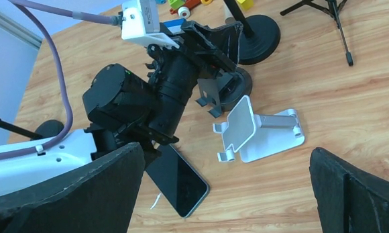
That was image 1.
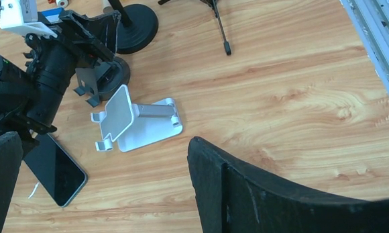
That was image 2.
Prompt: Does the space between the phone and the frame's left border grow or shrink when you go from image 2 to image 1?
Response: grow

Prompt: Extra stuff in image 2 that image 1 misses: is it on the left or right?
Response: right

